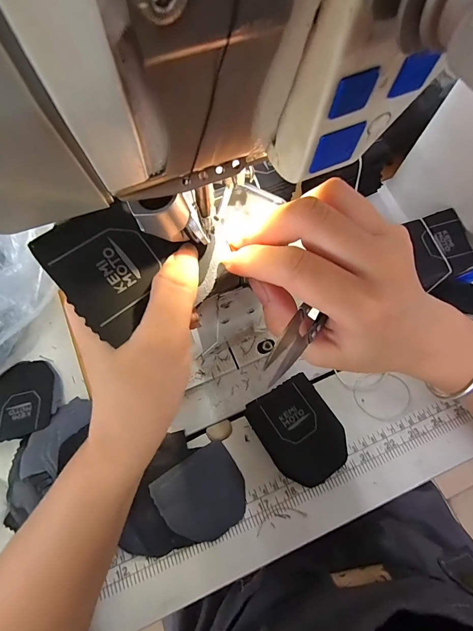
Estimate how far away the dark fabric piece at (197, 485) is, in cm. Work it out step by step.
Endpoints: (164, 522), (239, 469)
True size: about 7.9 cm
Size in the image = sqrt((239 - 164)^2 + (522 - 469)^2) = 92 px
Focal length: about 340 px
Distance from the camera = focal length * true size / size in the image = 340 * 7.9 / 92 = 29.2 cm
